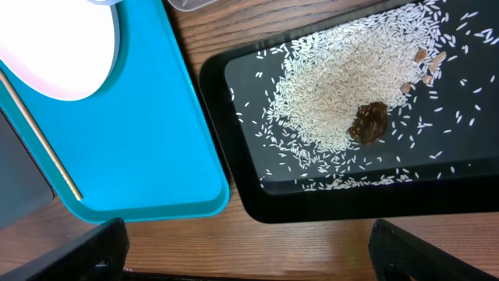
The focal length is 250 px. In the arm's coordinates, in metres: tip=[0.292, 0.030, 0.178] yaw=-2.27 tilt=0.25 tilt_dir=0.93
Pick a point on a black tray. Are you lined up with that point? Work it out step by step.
Black tray: at (461, 193)
Where the gripper would land: (292, 99)
Gap right in the image ≈ 0.166 m
Gap up in the image ≈ -0.075 m
Image right, in the arm's axes = (cos(yaw), sin(yaw)) = (cos(-2.27), sin(-2.27)) = (-0.644, -0.765)
Image up, in the arm's axes = (-sin(yaw), cos(yaw)) = (0.765, -0.644)
Move = gap right × image right + gap up × image up = 0.166 × (-0.644, -0.765) + (-0.075) × (0.765, -0.644) = (-0.164, -0.079) m
New position = tip + move = (0.292, 0.030) + (-0.164, -0.079) = (0.128, -0.049) m
Length of the move = √((-0.164)² + (-0.079)²) = 0.182 m
Lined up (within 0.02 m)? 0.182 ≥ 0.02, so no
